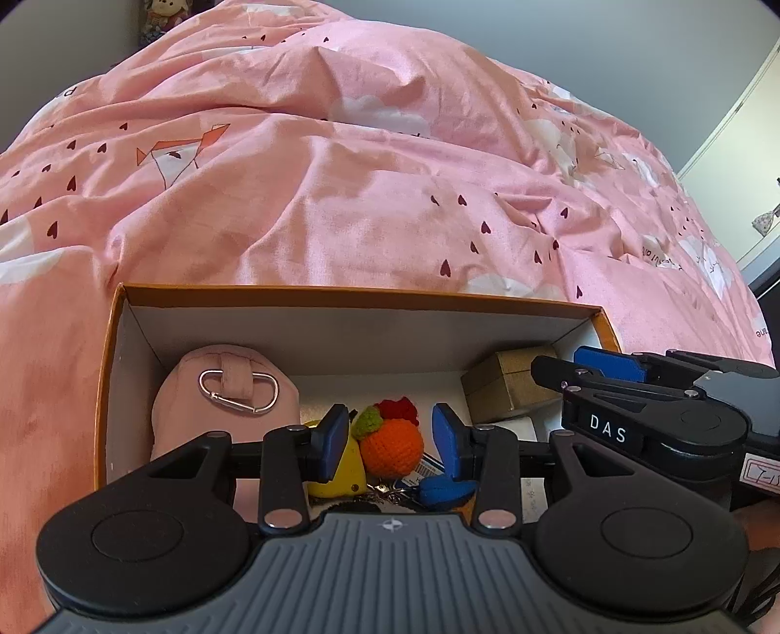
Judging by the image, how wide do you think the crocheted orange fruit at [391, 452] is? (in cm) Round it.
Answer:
About 4 cm
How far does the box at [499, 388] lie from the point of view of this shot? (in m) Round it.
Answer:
About 0.25 m
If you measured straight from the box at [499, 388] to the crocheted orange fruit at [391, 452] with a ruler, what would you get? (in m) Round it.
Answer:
About 0.09 m
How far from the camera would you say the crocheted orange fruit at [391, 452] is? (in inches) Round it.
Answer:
About 8 in
